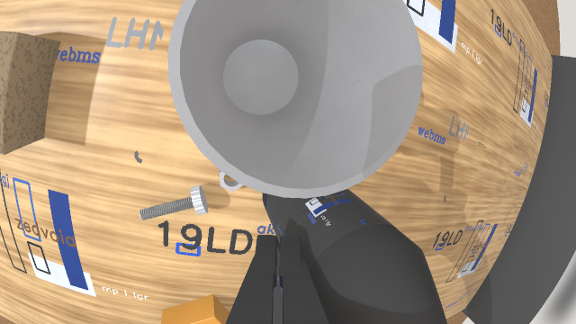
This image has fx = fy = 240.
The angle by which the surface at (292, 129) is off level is 83°.
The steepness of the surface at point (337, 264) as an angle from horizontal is 90°.
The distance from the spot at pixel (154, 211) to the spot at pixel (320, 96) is 126 millimetres.
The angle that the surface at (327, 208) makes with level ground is 90°.
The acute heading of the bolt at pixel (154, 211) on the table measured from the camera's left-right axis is 10°.
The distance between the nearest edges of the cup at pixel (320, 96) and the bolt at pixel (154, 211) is 51 millimetres.
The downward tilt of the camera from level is 67°.
